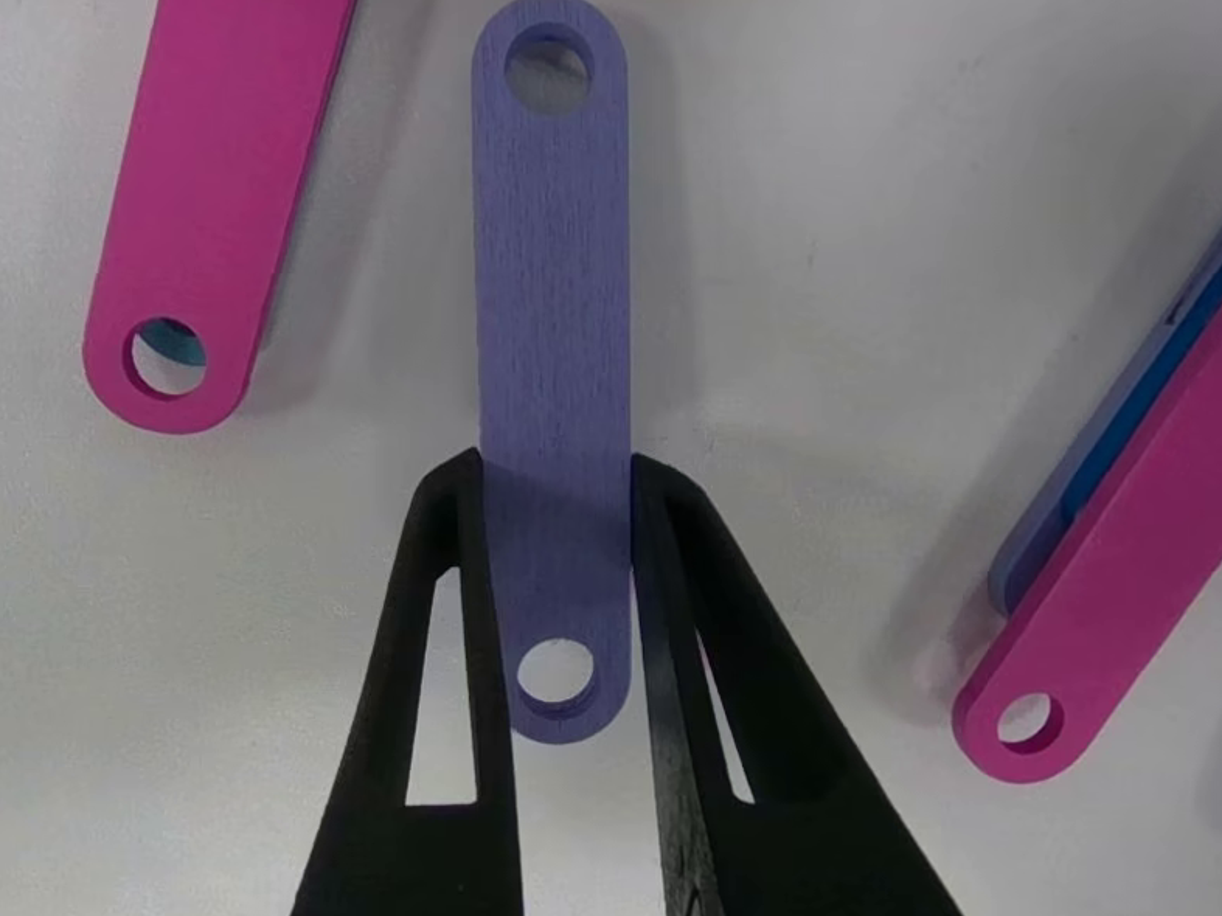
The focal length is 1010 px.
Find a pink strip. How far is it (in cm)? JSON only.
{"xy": [215, 194], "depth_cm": 11.6}
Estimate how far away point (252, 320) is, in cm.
12.1
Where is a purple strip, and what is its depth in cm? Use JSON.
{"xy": [555, 255], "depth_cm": 11.2}
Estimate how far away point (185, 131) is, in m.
0.11
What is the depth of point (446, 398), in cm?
13.3
